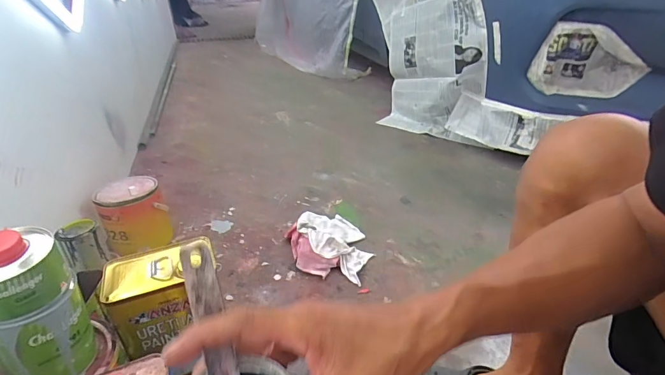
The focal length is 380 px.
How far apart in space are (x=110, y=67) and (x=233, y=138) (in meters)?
0.596

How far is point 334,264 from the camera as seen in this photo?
0.937m

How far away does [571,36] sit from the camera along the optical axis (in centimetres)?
122.5

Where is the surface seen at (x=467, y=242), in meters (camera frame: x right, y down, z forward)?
(0.362, 0.146, 1.018)

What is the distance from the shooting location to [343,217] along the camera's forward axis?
1147 mm

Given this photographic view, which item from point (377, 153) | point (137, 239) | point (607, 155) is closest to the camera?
point (607, 155)

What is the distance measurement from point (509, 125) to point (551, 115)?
5.27 inches

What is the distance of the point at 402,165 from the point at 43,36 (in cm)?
119.7

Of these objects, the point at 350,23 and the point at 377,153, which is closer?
the point at 377,153

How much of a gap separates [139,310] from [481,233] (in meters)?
0.811

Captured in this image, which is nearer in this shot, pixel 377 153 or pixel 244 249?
pixel 244 249

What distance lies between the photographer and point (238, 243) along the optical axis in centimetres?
107.0

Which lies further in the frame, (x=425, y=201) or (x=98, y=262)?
(x=425, y=201)

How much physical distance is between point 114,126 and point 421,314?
150.4cm

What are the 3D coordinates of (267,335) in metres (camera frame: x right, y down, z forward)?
(-0.040, 0.092, 0.236)

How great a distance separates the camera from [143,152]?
1642 millimetres

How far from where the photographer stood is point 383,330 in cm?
25.1

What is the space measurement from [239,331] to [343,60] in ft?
8.861

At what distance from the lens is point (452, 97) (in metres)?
1.607

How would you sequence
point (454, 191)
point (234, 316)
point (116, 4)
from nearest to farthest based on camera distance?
point (234, 316)
point (454, 191)
point (116, 4)

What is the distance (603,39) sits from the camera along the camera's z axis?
3.945 ft

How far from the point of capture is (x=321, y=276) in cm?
93.3

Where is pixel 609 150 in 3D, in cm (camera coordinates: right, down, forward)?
(27.2, -3.6, 37.1)
